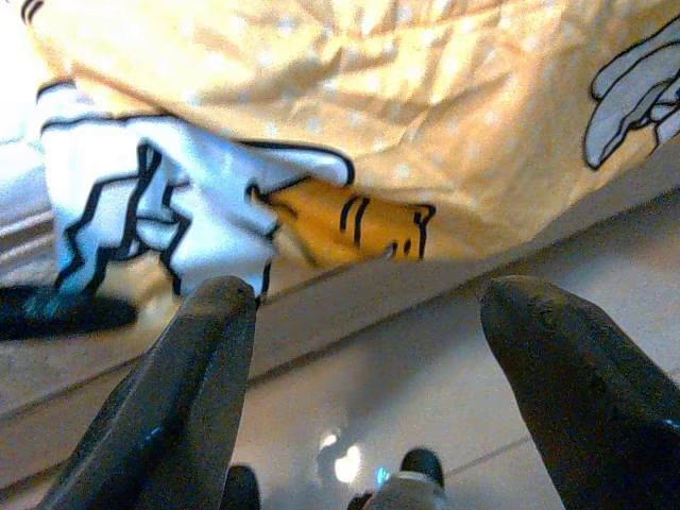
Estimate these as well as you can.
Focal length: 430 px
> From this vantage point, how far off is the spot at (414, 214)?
Close to 0.346m.
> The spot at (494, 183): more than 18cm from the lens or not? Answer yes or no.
Yes.
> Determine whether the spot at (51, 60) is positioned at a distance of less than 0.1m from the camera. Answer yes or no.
No.
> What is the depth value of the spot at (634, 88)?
I'd say 0.364m.
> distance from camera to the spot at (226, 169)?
Close to 0.277m.
